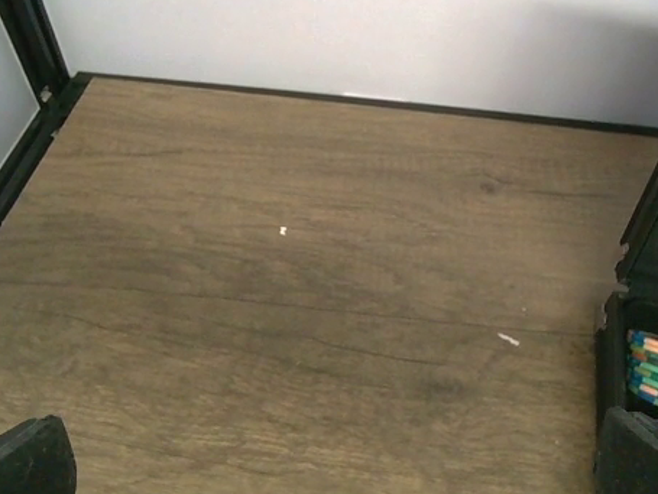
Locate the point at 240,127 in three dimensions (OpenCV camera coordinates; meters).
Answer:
(-0.079, -0.107, 0.510)

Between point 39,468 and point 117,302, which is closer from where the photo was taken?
point 39,468

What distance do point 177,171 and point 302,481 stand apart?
27.2cm

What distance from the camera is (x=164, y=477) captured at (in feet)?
1.06

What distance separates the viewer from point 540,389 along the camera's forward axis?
1.197ft

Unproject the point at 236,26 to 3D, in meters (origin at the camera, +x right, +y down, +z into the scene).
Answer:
(-0.086, -0.205, 0.523)

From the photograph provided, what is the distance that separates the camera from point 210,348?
373 millimetres

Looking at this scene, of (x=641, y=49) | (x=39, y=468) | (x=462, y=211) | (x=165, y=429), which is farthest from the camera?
(x=641, y=49)

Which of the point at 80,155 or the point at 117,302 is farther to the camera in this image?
the point at 80,155

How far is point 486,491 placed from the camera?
0.32m

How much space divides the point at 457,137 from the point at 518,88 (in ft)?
0.29

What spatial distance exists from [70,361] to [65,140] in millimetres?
218

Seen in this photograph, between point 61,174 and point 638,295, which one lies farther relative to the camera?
point 61,174

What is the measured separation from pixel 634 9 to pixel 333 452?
43.2 centimetres

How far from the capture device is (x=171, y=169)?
47.4 cm

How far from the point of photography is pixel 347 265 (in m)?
0.42

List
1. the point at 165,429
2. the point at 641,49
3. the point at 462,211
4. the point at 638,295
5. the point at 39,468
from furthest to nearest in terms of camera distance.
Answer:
the point at 641,49 > the point at 462,211 > the point at 638,295 > the point at 165,429 > the point at 39,468

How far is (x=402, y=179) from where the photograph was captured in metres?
0.48

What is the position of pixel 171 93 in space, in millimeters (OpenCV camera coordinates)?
(-150, -147, 537)

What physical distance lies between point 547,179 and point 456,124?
0.10 meters

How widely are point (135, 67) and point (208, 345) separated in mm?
337

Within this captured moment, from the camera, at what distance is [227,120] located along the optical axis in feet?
1.69

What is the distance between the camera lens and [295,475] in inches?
12.81
